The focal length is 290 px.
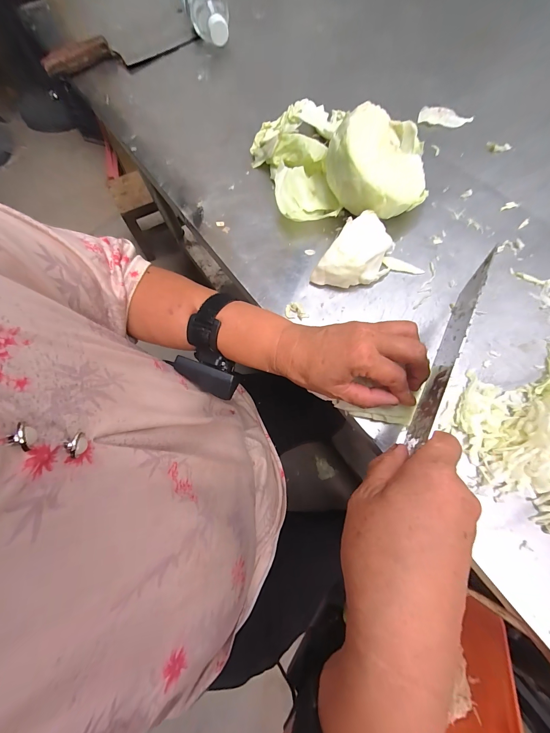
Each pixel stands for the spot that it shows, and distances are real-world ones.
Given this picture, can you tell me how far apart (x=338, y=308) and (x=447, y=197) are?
0.794 ft

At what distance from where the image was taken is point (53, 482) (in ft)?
0.50

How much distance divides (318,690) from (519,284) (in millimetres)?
428

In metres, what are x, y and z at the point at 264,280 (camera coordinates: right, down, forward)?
(-0.013, -0.105, 0.352)

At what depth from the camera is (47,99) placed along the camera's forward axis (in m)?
1.61

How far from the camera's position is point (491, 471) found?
0.27 metres

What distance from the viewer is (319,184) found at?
38.6 centimetres

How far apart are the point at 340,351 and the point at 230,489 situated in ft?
0.61

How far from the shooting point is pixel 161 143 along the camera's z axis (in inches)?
17.44

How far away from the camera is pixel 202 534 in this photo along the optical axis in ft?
0.76

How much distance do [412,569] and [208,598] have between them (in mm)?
176

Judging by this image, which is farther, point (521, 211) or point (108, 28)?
point (108, 28)

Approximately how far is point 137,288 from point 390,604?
0.32 meters

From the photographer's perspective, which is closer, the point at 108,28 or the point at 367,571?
the point at 367,571

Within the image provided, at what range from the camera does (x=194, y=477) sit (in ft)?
0.86

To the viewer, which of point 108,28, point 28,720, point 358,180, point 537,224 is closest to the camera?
point 28,720

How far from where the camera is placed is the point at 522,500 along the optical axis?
262mm

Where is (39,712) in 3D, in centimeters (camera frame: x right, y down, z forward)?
(-10.5, 15.4, 12.8)

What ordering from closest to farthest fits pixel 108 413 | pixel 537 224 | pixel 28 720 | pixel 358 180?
1. pixel 28 720
2. pixel 108 413
3. pixel 358 180
4. pixel 537 224

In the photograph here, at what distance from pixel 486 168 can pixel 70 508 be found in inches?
24.15

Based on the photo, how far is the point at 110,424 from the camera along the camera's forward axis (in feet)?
0.63

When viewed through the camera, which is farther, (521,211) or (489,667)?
(489,667)

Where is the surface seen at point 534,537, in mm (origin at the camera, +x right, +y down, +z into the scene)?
(227, 150, 256)
